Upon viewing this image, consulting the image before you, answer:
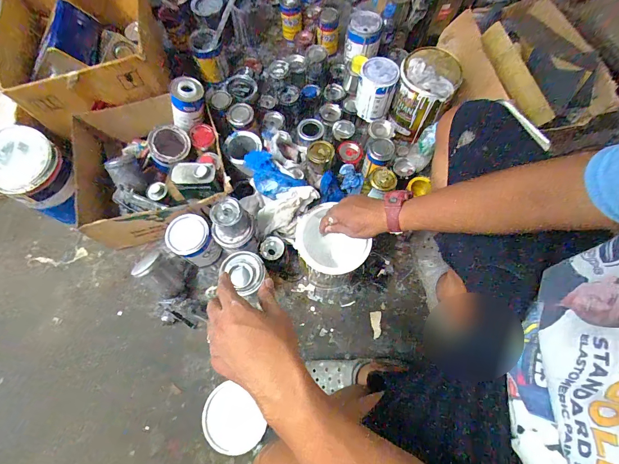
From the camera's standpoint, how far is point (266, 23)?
1084 mm

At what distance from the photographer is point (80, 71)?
760mm

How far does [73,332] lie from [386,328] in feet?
2.684

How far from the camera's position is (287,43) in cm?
110.7

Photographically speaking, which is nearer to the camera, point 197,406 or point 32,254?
point 197,406

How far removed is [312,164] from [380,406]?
1.964ft

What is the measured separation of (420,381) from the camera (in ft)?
1.500

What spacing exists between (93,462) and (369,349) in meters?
0.688

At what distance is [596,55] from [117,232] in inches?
54.52

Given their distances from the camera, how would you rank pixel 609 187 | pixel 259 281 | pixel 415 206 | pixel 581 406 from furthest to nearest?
pixel 259 281, pixel 415 206, pixel 609 187, pixel 581 406

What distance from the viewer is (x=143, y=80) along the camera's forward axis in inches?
32.89

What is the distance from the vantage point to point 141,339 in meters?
0.808

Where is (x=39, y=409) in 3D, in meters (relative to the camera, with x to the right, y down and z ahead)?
(-0.661, 0.435, 0.776)

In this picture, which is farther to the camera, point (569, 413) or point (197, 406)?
point (197, 406)

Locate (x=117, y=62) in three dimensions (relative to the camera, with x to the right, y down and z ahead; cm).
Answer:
(-46.5, -41.1, 76.8)

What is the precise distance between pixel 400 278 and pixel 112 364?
770 mm

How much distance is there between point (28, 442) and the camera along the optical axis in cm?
75.0

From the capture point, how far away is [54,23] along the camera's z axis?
0.841m

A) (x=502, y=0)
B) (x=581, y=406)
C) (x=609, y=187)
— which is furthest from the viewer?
(x=502, y=0)

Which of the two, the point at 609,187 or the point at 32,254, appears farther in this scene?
the point at 32,254

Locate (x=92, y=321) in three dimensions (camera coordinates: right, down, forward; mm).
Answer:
(-573, 236, 838)

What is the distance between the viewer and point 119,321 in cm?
82.6

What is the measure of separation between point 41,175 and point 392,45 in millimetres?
1067
